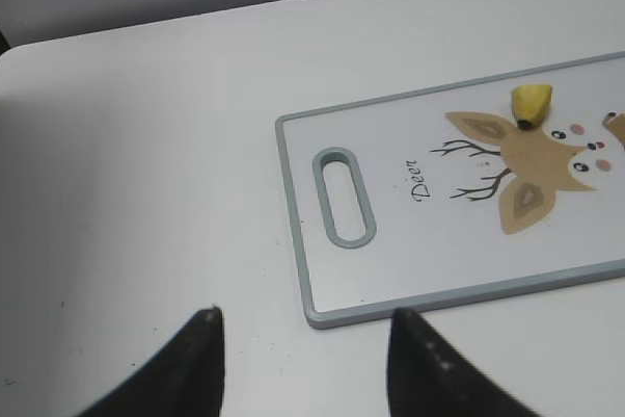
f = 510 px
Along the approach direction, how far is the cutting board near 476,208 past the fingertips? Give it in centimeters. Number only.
27.7
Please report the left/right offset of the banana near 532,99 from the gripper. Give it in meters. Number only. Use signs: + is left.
-0.196
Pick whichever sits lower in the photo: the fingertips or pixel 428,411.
pixel 428,411
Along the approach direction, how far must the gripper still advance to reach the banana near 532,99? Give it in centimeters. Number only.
34.0
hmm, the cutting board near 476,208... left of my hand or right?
right
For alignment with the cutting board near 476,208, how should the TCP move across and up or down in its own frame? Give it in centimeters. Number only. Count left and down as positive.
(-13.9, 6.8)
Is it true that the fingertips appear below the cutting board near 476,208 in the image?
yes
